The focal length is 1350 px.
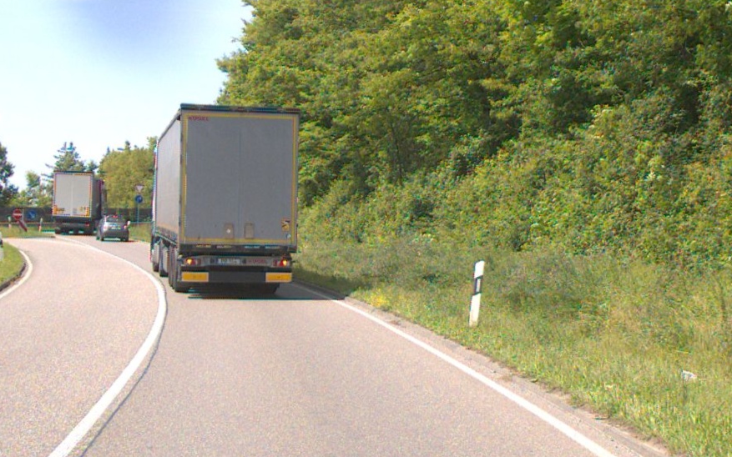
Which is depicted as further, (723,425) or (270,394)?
(270,394)

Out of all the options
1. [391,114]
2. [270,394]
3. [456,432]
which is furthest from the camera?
[391,114]

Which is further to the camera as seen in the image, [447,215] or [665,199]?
[447,215]

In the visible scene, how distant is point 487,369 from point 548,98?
1600 centimetres

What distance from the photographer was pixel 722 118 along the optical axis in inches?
806

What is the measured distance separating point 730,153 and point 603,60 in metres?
10.8

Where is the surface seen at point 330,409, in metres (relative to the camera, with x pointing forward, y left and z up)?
(11.62, 0.30, -1.48)

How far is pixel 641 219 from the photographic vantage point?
22.9 metres

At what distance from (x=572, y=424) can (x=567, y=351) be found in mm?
4090

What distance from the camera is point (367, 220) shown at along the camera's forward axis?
47.0 metres

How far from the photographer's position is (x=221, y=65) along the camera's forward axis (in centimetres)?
7587

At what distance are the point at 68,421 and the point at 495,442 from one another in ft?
11.2

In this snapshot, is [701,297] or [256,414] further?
[701,297]

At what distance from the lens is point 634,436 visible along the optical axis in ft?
32.0

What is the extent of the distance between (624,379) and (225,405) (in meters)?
3.51

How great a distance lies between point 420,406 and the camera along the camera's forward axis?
11.8 m

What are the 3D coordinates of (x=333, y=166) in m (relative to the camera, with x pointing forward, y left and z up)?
(64.85, 1.56, 2.84)

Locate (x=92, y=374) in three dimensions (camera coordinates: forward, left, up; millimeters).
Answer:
(14240, 2893, -1466)

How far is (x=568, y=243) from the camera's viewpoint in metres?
25.9

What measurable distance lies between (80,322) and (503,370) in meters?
9.44

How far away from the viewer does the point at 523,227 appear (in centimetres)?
2951

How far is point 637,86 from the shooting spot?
984 inches

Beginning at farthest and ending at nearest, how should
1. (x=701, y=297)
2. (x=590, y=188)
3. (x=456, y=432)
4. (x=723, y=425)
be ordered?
(x=590, y=188) → (x=701, y=297) → (x=456, y=432) → (x=723, y=425)
